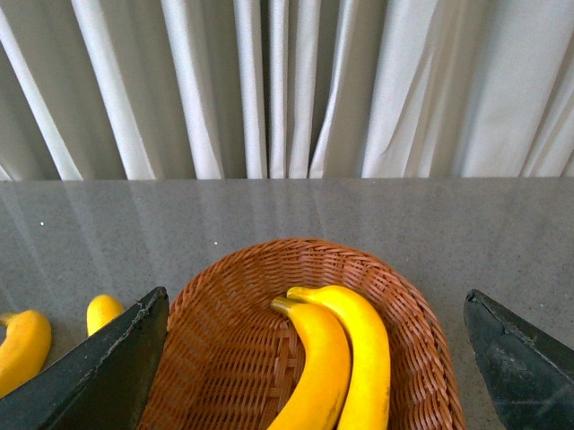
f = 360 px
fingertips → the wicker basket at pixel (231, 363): 264 mm
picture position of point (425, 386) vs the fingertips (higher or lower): lower
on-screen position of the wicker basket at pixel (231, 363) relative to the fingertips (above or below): below
